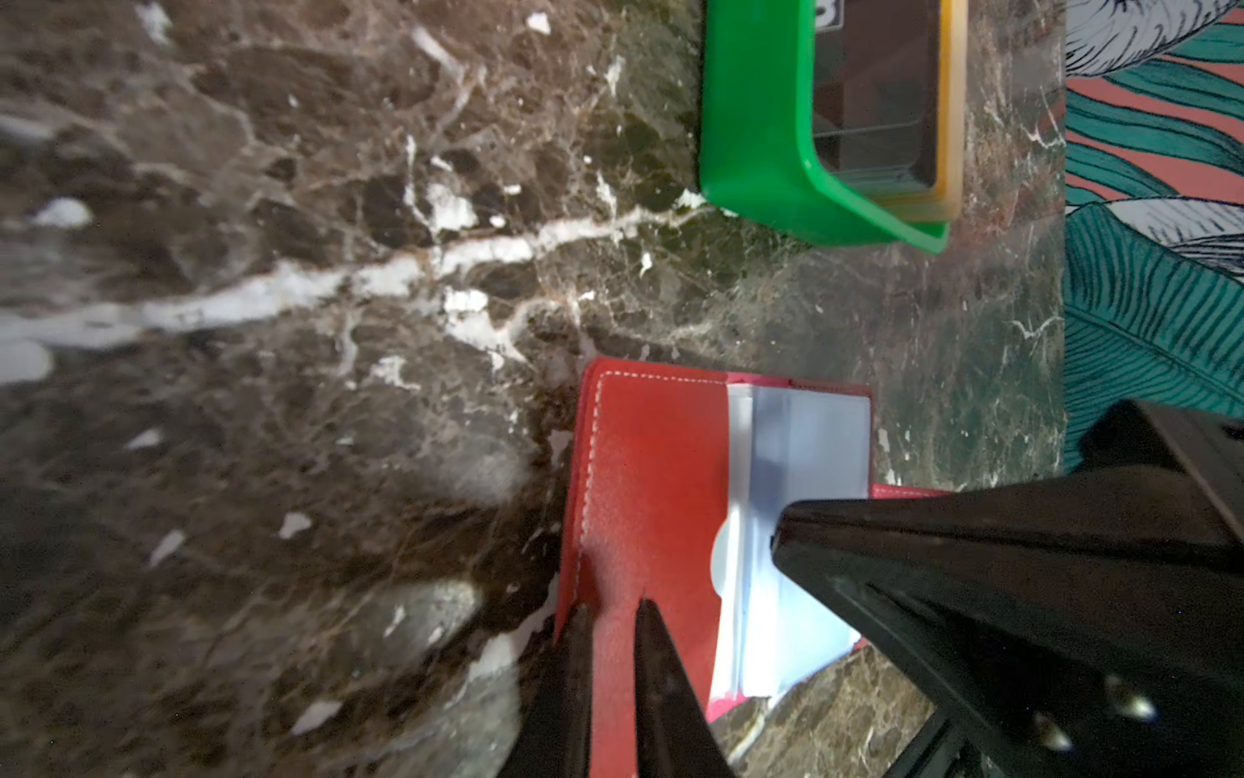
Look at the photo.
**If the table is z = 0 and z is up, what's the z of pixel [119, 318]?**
approx. 0.0 centimeters

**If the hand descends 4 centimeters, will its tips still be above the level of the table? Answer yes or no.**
no

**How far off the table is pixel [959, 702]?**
approx. 6.1 centimeters

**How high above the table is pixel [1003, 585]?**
approx. 7.2 centimeters

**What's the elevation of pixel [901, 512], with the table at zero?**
approx. 5.3 centimeters

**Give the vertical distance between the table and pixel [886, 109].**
approx. 4.3 centimeters

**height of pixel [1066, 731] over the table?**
approx. 7.8 centimeters

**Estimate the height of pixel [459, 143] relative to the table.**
approx. 0.0 centimeters

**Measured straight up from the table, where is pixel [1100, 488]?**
approx. 8.2 centimeters

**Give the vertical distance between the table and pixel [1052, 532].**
approx. 7.7 centimeters

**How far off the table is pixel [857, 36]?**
approx. 3.8 centimeters

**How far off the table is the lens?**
approx. 9.6 centimeters

